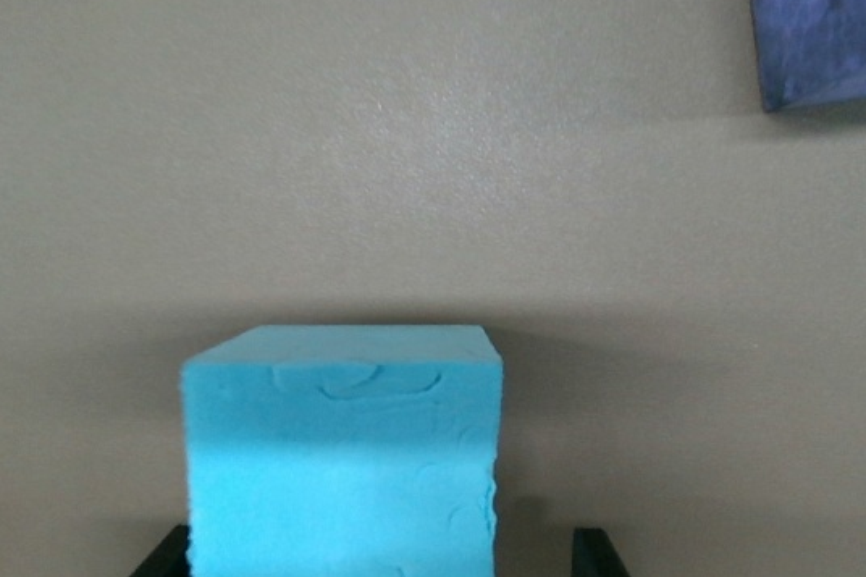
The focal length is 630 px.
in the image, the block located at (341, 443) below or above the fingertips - above
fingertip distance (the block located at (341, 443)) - 6.1 centimetres
